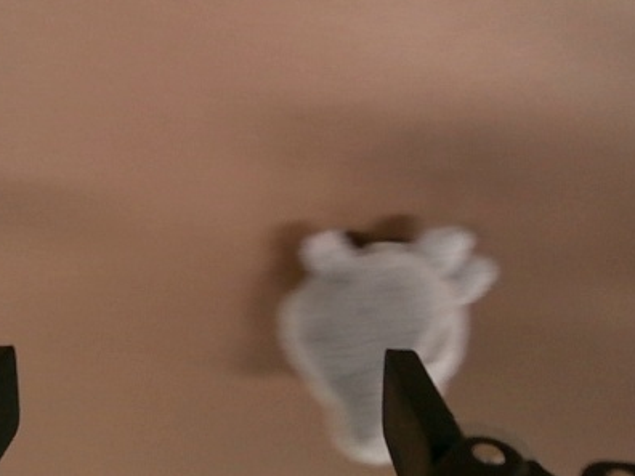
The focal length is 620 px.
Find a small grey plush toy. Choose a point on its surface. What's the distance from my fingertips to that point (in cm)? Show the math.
Where the fingertips would meet: pixel (200, 384), depth ~ 16.4 cm
Small grey plush toy: pixel (382, 295), depth ~ 31.6 cm
Forward = object depth - fingertip depth = 31.6 - 16.4 = 15.2 cm
Right of the fingertips ~ 8.3 cm
Down from the fingertips ~ 1.2 cm
Total distance = sqrt(forward**2 + right**2 + down**2) = sqrt(15.2**2 + 8.3**2 + 1.2**2) = 17.4 cm
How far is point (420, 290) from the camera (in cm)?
31.3
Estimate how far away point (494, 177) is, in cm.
35.0
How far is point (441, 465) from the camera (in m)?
0.105
